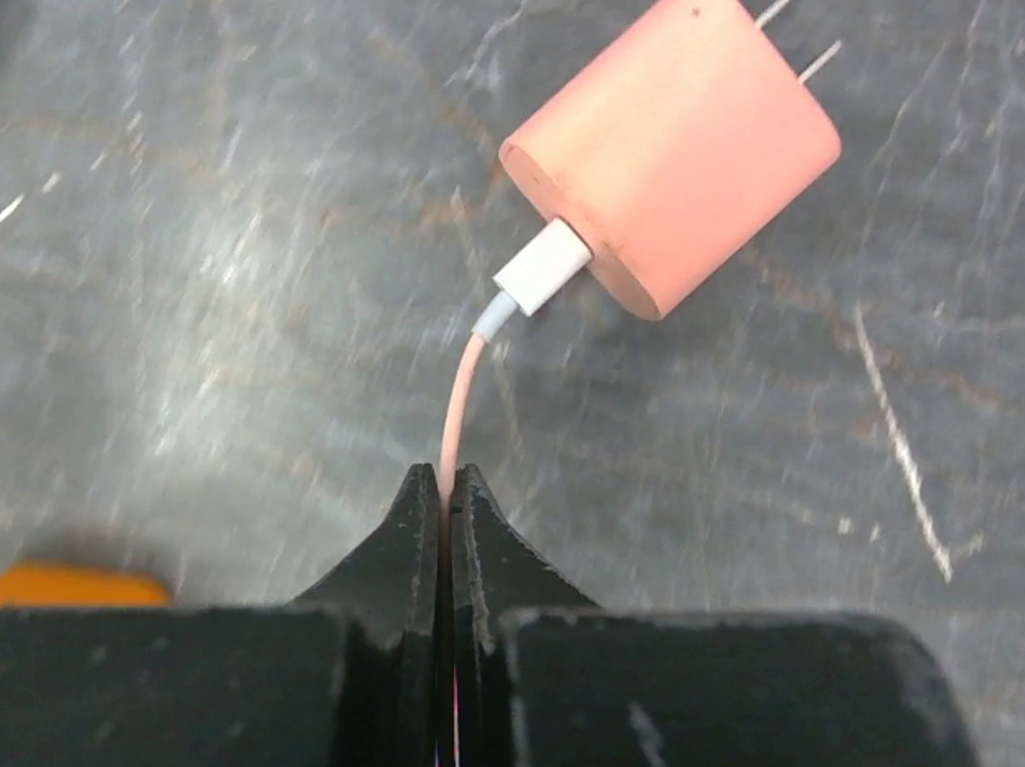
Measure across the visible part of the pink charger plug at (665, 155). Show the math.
Actual size ≈ 5.7 cm
Edge pixels: (512, 295), (778, 53)
Size in the image = √((778 − 512)² + (295 − 53)²) = 360 px
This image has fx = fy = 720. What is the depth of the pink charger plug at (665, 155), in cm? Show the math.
Depth = focal length × actual size ÷ size in the image = 720 × 5.7 ÷ 360 = 11.4 cm
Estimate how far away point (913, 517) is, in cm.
16.2
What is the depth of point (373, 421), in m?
0.167
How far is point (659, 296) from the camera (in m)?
0.124
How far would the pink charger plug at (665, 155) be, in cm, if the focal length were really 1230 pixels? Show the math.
Depth = focal length × actual size ÷ size in the image = 1230 × 5.7 ÷ 360 = 19.5 cm
